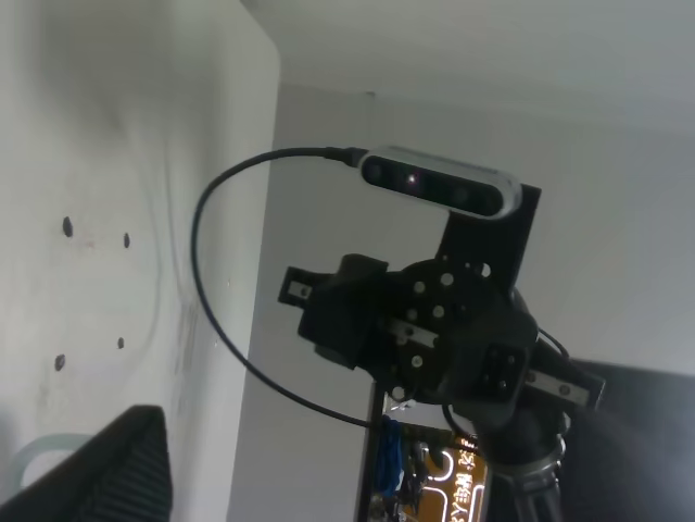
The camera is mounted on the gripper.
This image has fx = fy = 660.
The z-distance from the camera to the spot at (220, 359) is 0.71 metres.
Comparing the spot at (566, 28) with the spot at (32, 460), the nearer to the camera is the spot at (32, 460).
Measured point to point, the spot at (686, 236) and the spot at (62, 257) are 1.09 metres apart.
